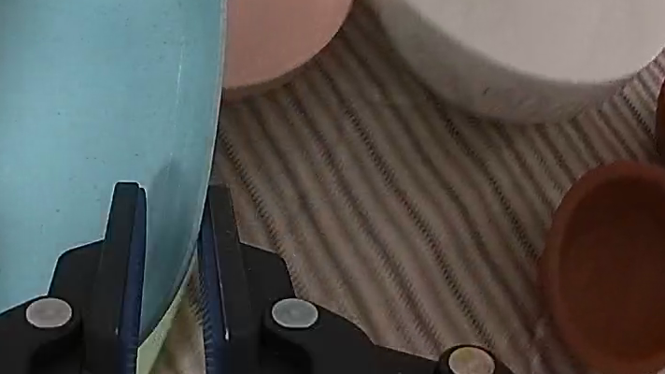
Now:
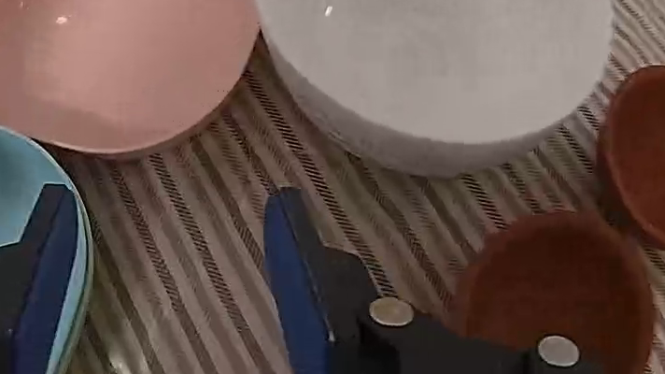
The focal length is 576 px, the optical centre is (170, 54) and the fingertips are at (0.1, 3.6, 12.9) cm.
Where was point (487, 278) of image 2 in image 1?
[574, 222]
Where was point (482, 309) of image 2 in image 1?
[568, 252]
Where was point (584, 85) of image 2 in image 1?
[656, 43]
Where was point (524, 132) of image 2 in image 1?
[607, 80]
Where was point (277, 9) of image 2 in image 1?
out of view
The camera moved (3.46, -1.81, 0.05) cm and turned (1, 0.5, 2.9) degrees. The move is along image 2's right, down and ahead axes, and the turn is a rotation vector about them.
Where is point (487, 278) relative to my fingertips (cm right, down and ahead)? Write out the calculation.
Same point in image 1: (574, 222)
Lens distortion: too large to triangulate
Estimated depth ≈ 14.0 cm
Right of the camera ≈ 9.2 cm
Down from the camera ≈ 6.5 cm
Offset = (right, down, depth) - fingertips = (9.2, 6.5, 14.0) - (0.1, 3.6, 12.9) = (9.1, 2.9, 1.1) cm
Is that point where the fingertips would close? no
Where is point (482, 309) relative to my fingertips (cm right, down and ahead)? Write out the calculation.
Same point in image 1: (568, 252)
Lens distortion: too large to triangulate
Estimated depth ≈ 13.9 cm
Right of the camera ≈ 9.2 cm
Down from the camera ≈ 7.5 cm
Offset = (right, down, depth) - fingertips = (9.2, 7.5, 13.9) - (0.1, 3.6, 12.9) = (9.1, 3.9, 1.0) cm
Is that point where the fingertips would close? no
